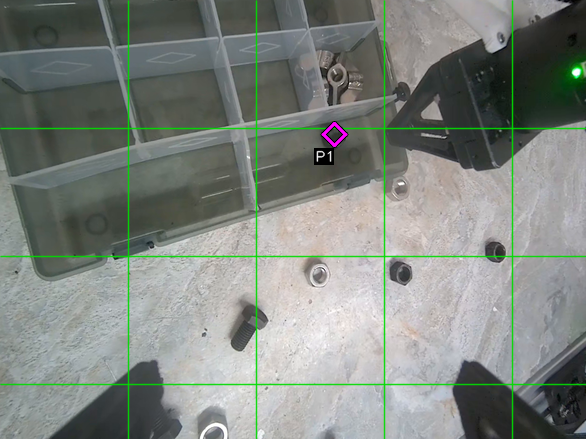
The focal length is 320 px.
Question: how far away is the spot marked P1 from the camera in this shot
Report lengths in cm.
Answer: 32.8

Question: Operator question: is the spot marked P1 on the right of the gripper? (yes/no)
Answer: yes

